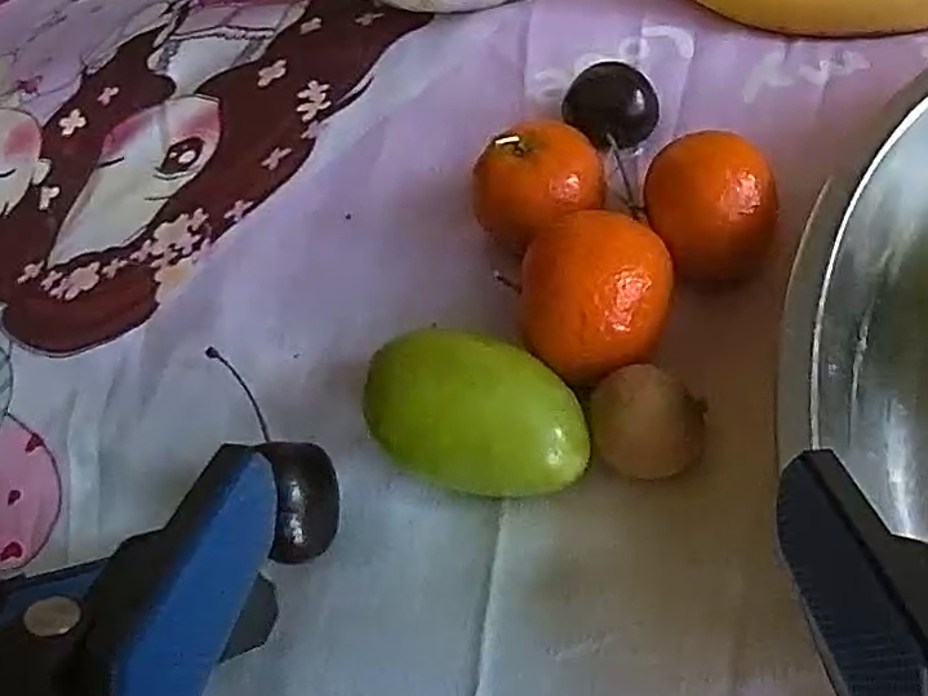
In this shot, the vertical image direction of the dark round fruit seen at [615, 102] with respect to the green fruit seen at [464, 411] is up.
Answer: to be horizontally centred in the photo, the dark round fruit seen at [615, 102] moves left.
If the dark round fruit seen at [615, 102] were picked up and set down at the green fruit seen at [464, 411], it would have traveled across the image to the left.
